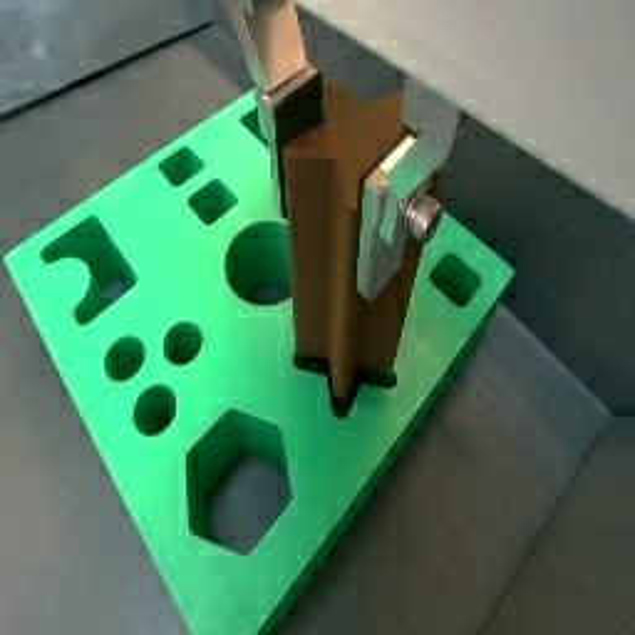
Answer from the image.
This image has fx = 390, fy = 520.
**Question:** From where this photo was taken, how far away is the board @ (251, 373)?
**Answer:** 213 mm

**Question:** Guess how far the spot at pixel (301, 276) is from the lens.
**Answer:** 165 mm

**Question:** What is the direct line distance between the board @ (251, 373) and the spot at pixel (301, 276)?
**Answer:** 67 mm

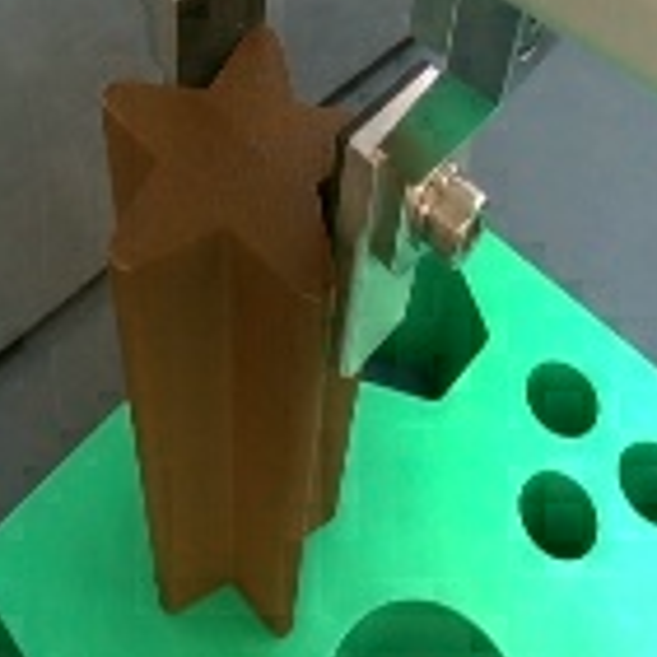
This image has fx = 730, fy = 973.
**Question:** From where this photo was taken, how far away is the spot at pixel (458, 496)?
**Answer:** 220 mm

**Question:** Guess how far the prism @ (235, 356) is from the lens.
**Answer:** 142 mm

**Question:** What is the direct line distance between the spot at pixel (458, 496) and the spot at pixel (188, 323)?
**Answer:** 115 mm

